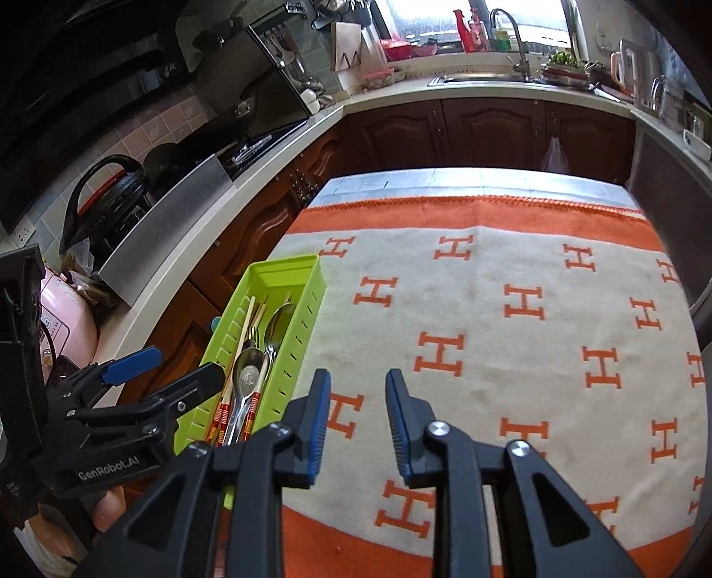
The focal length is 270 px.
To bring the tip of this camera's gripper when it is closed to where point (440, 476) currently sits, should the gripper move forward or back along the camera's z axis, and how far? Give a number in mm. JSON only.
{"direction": "back", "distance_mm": 69}

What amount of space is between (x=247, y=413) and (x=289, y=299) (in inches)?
6.30

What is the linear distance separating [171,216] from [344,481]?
0.51 m

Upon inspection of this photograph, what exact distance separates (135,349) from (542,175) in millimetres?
766

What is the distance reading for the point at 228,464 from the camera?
61 mm

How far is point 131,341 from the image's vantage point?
0.31m

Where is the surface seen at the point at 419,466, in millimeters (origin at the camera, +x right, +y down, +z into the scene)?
(17, 45, 65)

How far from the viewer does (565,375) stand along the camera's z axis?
0.19 metres

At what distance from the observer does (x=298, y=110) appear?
767 millimetres

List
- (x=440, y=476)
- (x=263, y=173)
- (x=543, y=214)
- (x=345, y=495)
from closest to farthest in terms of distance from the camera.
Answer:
(x=440, y=476) < (x=345, y=495) < (x=543, y=214) < (x=263, y=173)

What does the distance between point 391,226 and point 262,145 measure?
619 mm

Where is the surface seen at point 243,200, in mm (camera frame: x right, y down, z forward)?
(-234, -218, 494)

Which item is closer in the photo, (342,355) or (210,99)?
(342,355)

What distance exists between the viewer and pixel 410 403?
0.09 m

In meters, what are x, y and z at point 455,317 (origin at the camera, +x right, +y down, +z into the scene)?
(0.102, 0.012, 0.271)

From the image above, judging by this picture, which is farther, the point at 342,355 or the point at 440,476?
the point at 342,355

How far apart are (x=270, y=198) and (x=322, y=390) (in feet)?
1.97

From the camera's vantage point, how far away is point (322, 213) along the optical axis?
1.585 feet

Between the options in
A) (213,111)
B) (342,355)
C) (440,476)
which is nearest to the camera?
(440,476)

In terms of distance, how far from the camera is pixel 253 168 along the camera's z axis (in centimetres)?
54.8

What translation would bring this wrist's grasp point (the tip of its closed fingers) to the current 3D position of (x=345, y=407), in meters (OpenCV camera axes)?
(-0.013, 0.061, 0.119)

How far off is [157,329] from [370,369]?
1.210 feet

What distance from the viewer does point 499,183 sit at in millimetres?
399

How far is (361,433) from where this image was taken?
22.8 centimetres

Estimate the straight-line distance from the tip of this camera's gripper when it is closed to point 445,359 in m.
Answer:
0.14

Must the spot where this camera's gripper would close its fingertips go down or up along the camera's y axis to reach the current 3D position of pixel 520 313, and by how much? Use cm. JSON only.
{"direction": "up", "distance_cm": 2.9}

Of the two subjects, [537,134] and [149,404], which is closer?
[149,404]
